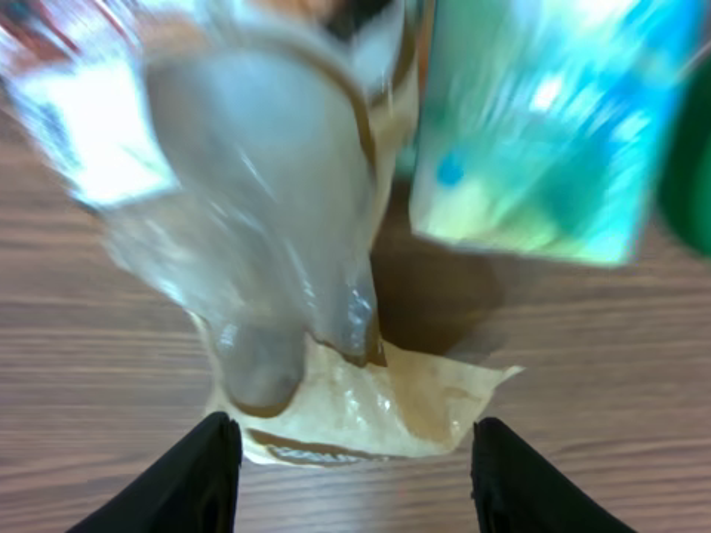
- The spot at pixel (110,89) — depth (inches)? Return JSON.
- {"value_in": 5.2}
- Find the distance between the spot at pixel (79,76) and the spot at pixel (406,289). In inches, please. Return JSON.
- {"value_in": 5.6}
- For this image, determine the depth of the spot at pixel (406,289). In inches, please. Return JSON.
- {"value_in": 8.4}
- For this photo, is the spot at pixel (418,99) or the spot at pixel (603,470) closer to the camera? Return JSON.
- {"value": "spot at pixel (418,99)"}
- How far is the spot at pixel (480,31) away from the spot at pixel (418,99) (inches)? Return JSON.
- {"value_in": 0.8}
